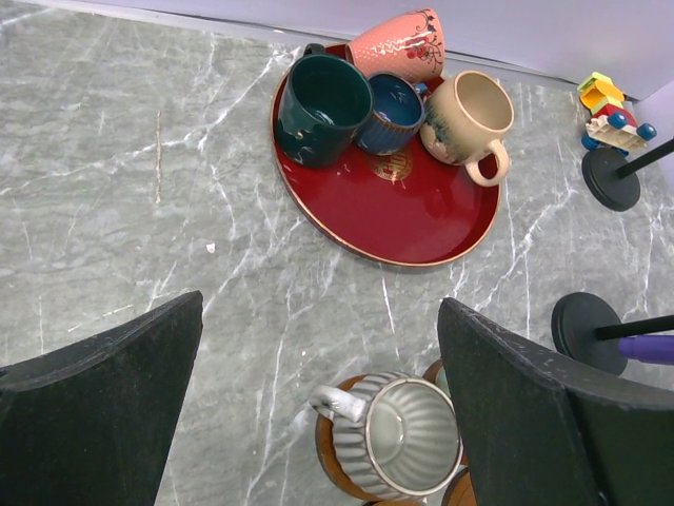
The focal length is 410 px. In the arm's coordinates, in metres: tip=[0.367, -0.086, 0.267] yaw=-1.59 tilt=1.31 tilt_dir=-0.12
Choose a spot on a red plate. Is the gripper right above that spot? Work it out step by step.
Red plate: pixel (408, 210)
Going straight down, the gripper lands at: (229, 381)
Error right in the picture ≈ 0.183 m
Error up in the picture ≈ 0.205 m
Picture right, in the arm's axes = (cos(yaw), sin(yaw)) = (cos(-1.59), sin(-1.59)) = (-0.019, -1.000)
Picture up, in the arm's axes = (-sin(yaw), cos(yaw)) = (1.000, -0.019)
Move = error right · picture right + error up · picture up = 0.183 · (-0.019, -1.000) + 0.205 · (1.000, -0.019) = (0.202, -0.187) m
Goal = tip + move = (0.367, -0.086) + (0.202, -0.187) = (0.569, -0.273) m
Distance to move = √(0.202² + (-0.187)²) = 0.275 m
Lined up (within 0.02 m)? 0.275 ≥ 0.02, so no
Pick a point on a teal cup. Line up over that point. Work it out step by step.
Teal cup: pixel (326, 99)
Going straight down, the gripper lands at: (229, 381)
Error right in the picture ≈ 0.062 m
Error up in the picture ≈ 0.295 m
Picture right, in the arm's axes = (cos(yaw), sin(yaw)) = (cos(-1.59), sin(-1.59)) = (-0.019, -1.000)
Picture up, in the arm's axes = (-sin(yaw), cos(yaw)) = (1.000, -0.019)
Move = error right · picture right + error up · picture up = 0.062 · (-0.019, -1.000) + 0.295 · (1.000, -0.019) = (0.294, -0.068) m
Goal = tip + move = (0.367, -0.086) + (0.294, -0.068) = (0.661, -0.154) m
Distance to move = √(0.294² + (-0.068)²) = 0.302 m
Lined up already (within 0.02 m)? 0.302 ≥ 0.02, so no
